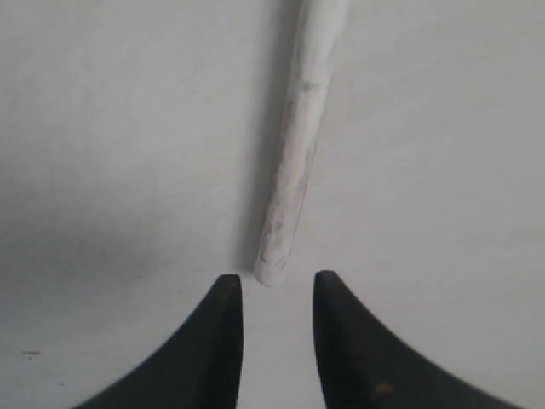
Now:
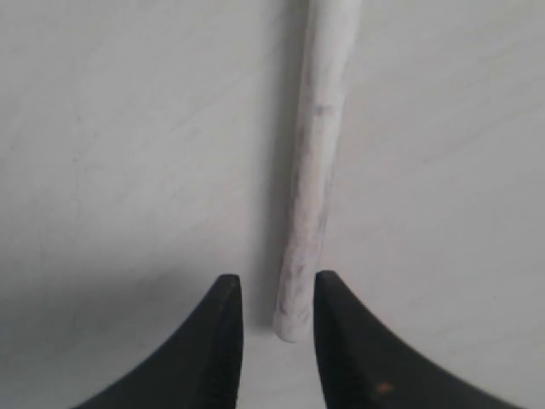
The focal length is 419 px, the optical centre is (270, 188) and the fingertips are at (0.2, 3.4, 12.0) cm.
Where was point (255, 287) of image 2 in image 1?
[239, 233]
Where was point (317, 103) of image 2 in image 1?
[304, 80]
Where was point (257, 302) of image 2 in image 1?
[241, 248]
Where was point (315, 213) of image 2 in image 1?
[296, 178]
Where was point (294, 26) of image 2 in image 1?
[289, 5]
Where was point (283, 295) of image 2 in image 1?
[264, 246]
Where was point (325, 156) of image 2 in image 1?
[309, 129]
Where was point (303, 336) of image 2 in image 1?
[279, 281]
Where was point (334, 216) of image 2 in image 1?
[314, 182]
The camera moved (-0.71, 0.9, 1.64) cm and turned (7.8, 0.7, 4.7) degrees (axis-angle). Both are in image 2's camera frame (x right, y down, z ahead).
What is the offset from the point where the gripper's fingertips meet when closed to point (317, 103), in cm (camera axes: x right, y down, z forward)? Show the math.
Match in image 1: (304, 80)
Lens distortion: small
Corrected for the turn = (304, 80) rotated by (-7.8, -0.7, -4.7) degrees = (292, 137)
Disparity in y = 137 - 103 = 34 px
Pixels from centre = 137 - 188 = -51 px
Depth = (focal length * move down - pixels from centre * move ahead) / disparity = (419 * 0.9 - (-51) * 1.64) / 34 = (377.1 - (-83.64)) / 34 = 460.74 / 34 = 13.6 cm
Right of the camera = (x - centre x) * depth / focal length = (317 - 270) * 13.6 / 419 = 1.5 cm
Down from the camera = (y - centre y) * depth / focal length = (103 - 188) * 13.6 / 419 = -2.8 cm
Offset = (right, down, depth) - fingertips = (1.5, -2.8, 13.6) - (0.2, 3.4, 12.0) = (1.3, -6.2, 1.6) cm
Between the fingers? no
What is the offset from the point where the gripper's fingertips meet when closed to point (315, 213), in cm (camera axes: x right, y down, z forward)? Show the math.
Match in image 1: (296, 178)
Lens distortion: small
Corrected for the turn = (296, 178) rotated by (-7.8, -0.7, -4.7) degrees = (292, 233)
Disparity in x = 292 - 315 = -23 px
Pixels from centre = 292 - 270 = 22 px
Depth = (focal length * move right - pixels from centre * move ahead) / disparity = (419 * (-0.71) - 22 * 1.64) / (-23) = (-297.49 - 36.08) / (-23) = -333.57 / (-23) = 14.5 cm
Right of the camera = (x - centre x) * depth / focal length = (315 - 270) * 14.5 / 419 = 1.6 cm
Down from the camera = (y - centre y) * depth / focal length = (213 - 188) * 14.5 / 419 = 0.9 cm
Offset = (right, down, depth) - fingertips = (1.6, 0.9, 14.5) - (0.2, 3.4, 12.0) = (1.4, -2.5, 2.5) cm
Between the fingers? no
